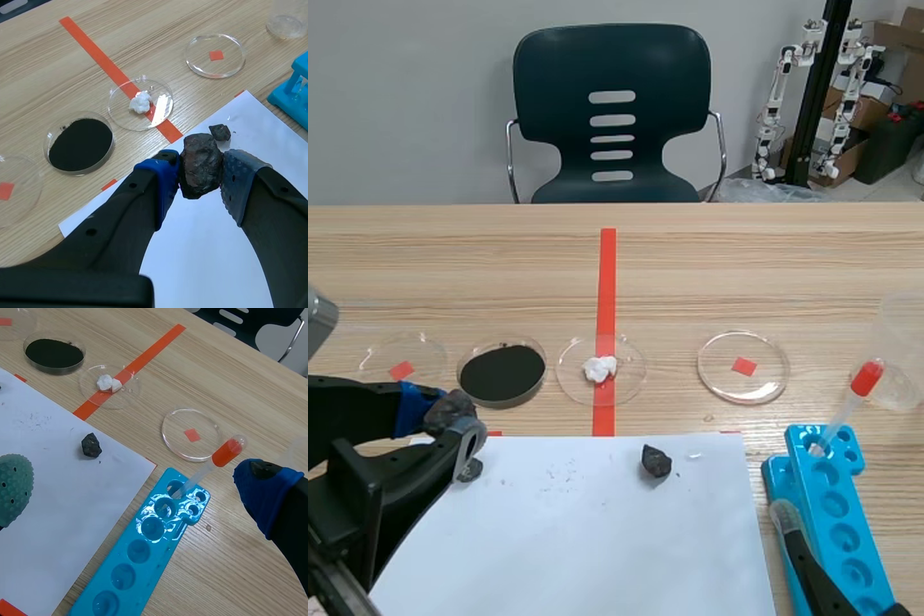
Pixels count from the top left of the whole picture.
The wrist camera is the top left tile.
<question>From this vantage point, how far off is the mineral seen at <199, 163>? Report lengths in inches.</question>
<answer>5 in</answer>
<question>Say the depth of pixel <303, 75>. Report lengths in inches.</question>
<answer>11 in</answer>
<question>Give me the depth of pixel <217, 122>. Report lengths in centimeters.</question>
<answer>33 cm</answer>
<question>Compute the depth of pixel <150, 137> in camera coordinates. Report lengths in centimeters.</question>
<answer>33 cm</answer>
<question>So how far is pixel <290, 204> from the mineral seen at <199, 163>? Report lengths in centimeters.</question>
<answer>6 cm</answer>
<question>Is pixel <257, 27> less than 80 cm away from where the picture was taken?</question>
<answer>Yes</answer>
